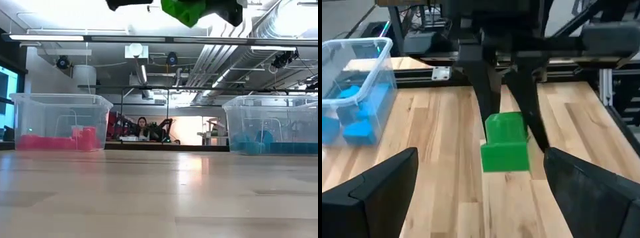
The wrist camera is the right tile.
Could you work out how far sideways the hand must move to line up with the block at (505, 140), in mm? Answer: 19 mm right
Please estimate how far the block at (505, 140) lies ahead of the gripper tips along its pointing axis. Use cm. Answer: 3.8 cm
